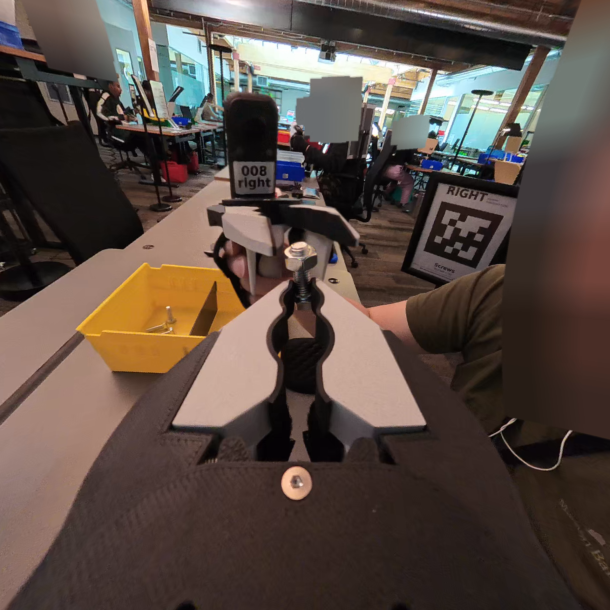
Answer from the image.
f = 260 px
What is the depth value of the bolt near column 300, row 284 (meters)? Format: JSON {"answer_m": 0.136}
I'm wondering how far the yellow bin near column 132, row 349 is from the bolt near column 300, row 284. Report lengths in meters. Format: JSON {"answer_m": 0.376}
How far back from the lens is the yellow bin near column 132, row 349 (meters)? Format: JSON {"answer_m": 0.393}
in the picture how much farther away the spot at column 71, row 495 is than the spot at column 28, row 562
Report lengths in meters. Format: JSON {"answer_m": 0.045}
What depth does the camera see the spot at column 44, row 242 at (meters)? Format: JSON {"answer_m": 2.075}
